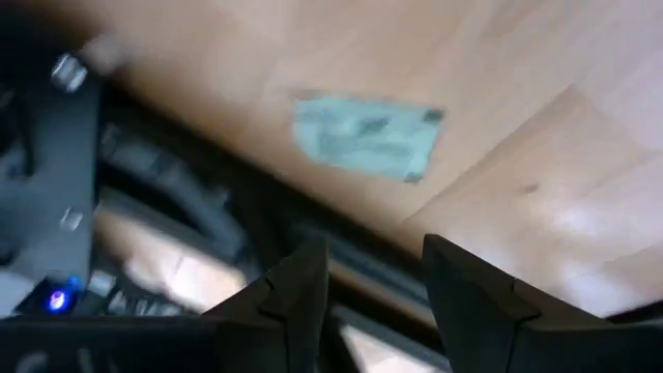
In the real scene, the spot at pixel (79, 118) and the spot at pixel (356, 217) are separated by 13.0 cm, point to point.
In the real scene, the spot at pixel (228, 113) and the spot at pixel (334, 28) are separated by 5.9 cm, point to point.
In the real scene, the spot at pixel (317, 105) and the spot at pixel (48, 204) are separated by 13.9 cm, point to point.
Judging by eye, the spot at pixel (317, 105) is 13.6 cm from the camera.
Of the spot at pixel (79, 118) and the spot at pixel (356, 217), the one with the larger depth is the spot at pixel (356, 217).
Comparing the spot at pixel (334, 28) with the spot at pixel (58, 207), the nearer to the camera is the spot at pixel (334, 28).
